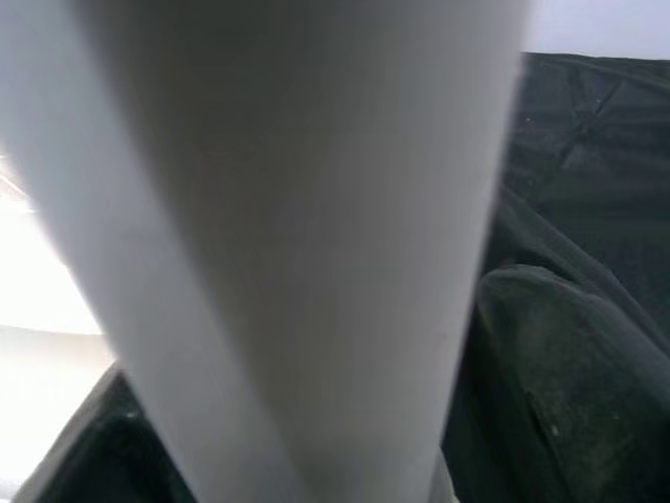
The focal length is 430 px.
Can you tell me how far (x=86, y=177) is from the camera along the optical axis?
3.72 inches

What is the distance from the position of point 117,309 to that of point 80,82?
51mm

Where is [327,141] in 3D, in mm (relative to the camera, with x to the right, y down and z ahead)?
(-2, -20, 81)

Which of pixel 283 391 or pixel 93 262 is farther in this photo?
pixel 93 262

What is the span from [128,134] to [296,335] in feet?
0.169

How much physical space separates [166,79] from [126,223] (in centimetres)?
3.0

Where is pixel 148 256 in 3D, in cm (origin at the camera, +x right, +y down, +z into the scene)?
(-3.8, 0.2, 8.5)

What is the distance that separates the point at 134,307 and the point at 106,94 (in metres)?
0.044

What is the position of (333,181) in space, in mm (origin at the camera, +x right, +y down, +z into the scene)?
(0, -12, 81)

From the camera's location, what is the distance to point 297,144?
79 mm

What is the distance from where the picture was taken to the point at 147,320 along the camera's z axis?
84 mm

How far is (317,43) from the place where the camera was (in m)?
0.081

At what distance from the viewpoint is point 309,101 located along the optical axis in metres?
0.080

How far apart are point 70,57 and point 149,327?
0.062m

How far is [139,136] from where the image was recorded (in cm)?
8.2

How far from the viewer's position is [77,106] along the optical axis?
9.5 cm

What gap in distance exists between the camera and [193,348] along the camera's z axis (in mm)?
78

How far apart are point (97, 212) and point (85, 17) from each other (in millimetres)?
40

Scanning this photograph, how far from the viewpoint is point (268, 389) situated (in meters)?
0.075
